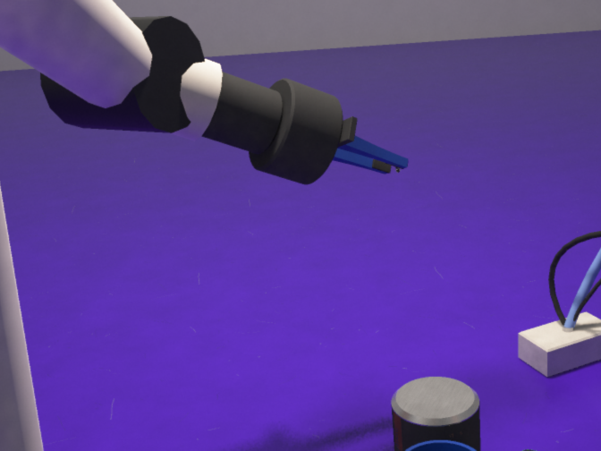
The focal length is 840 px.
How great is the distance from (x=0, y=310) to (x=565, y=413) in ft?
2.118

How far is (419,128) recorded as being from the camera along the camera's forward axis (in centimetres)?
206.2

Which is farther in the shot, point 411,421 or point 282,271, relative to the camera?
point 282,271

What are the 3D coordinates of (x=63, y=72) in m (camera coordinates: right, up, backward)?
(-0.152, 0.098, -0.539)

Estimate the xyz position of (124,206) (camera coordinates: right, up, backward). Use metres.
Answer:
(-0.351, 0.038, -1.676)

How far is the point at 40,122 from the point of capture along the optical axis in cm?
258.4

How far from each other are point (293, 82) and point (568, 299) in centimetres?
56.6

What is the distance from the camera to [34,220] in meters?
1.642

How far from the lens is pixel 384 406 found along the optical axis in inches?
35.32

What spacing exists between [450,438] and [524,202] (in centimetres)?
87.1

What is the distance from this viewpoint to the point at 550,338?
93.1 cm

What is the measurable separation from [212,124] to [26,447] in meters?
0.354

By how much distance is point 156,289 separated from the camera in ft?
4.134

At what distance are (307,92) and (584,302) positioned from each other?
42.4cm

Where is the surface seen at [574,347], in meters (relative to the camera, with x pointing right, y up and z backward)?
(0.304, -0.136, -0.921)

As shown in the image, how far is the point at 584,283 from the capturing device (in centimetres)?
92.8

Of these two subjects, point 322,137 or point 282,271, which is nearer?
point 322,137

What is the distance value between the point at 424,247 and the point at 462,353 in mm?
348

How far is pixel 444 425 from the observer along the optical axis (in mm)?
670

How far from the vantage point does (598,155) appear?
1704 millimetres
